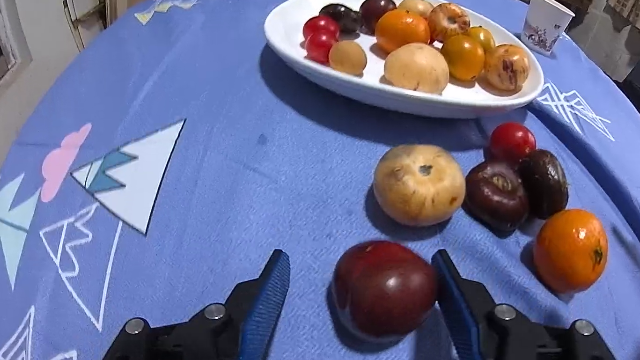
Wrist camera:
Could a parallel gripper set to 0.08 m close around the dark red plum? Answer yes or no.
Yes

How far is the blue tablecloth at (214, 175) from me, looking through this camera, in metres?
0.151

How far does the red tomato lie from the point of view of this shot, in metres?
0.158

